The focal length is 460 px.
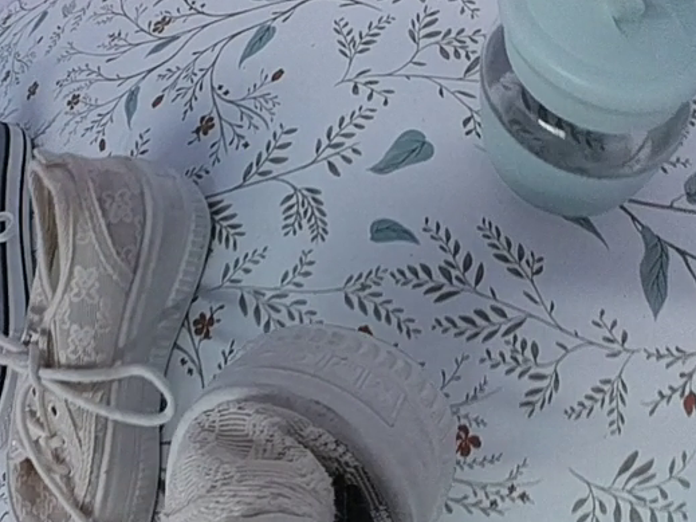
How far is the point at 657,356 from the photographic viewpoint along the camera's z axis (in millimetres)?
167

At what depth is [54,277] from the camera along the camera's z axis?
179mm

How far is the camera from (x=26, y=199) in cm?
27.6

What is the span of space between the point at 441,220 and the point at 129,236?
13.8 centimetres

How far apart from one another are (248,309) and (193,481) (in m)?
0.140

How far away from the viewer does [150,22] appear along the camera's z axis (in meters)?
0.281

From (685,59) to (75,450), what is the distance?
272 mm

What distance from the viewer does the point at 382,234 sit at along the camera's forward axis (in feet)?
0.686

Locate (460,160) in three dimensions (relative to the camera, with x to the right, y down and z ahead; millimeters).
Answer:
(53, -47, 205)

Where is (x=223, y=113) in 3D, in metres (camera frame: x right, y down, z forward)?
(-0.070, -0.085, 0.246)

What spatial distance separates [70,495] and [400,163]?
23.0cm

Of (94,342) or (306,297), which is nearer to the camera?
(94,342)

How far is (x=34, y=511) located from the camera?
0.183m

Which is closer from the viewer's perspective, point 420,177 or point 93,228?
point 93,228

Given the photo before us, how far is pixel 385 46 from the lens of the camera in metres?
0.226

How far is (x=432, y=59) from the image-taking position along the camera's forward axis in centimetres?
21.8

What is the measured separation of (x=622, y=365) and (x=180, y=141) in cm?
25.9

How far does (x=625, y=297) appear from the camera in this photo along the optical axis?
6.90 inches

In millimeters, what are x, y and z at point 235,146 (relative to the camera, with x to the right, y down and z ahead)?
(-61, -62, 239)

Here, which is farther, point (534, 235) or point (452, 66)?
point (452, 66)

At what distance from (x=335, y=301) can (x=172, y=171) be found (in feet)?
0.350
